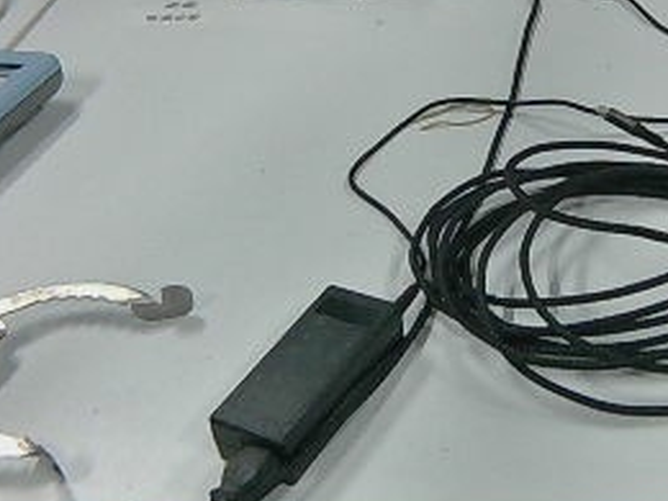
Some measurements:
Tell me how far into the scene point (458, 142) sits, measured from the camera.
79.5 cm

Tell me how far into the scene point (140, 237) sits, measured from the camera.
76.3 cm

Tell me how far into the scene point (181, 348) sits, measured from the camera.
67.7 cm

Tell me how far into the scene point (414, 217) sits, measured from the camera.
73.8 cm

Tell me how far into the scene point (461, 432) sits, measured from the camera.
59.3 cm

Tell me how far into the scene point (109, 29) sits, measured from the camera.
100.5 cm

